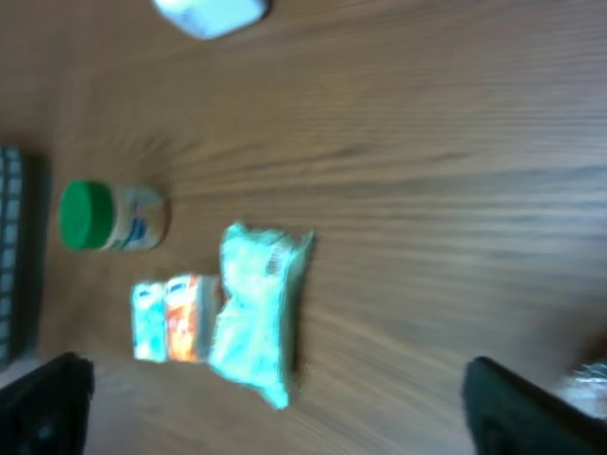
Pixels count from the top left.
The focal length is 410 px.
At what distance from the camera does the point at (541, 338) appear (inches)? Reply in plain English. About 8.6 inches from the camera.
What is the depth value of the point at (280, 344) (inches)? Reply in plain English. Somewhere near 11.5 inches.
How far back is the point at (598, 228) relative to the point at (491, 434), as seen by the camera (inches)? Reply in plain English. My estimate is 4.7 inches.
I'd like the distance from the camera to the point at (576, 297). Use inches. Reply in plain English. Somewhere near 8.2 inches.
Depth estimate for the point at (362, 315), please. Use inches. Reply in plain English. Close to 11.1 inches.
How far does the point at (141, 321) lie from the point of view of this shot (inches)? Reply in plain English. The camera is 15.6 inches from the point at (141, 321).
